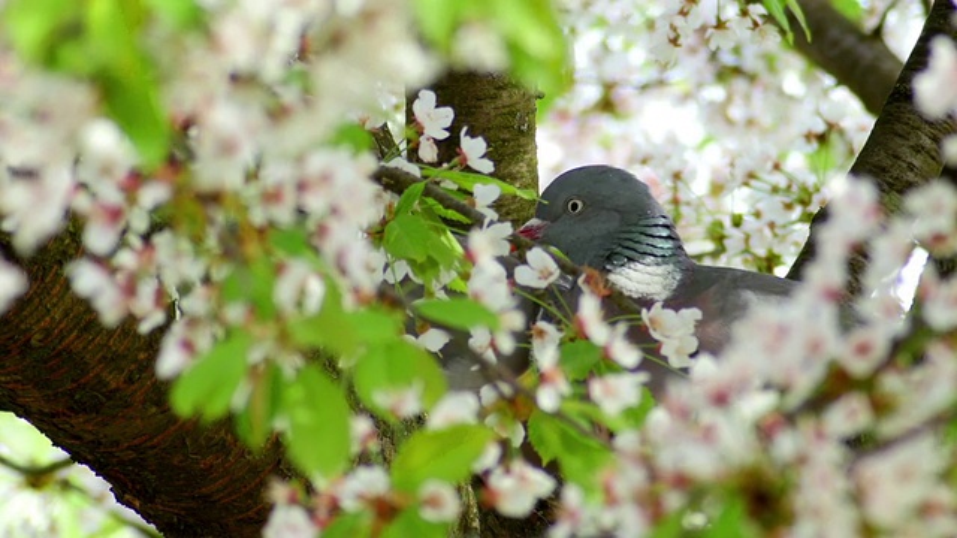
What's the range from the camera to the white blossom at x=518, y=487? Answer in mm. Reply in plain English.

The range from the camera to the white blossom at x=518, y=487 is 746 mm.

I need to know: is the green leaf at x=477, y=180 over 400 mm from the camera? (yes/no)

Yes.

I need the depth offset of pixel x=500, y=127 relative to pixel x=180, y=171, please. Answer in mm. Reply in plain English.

The depth gap between pixel x=180, y=171 and the farther pixel x=500, y=127 is 565 mm.

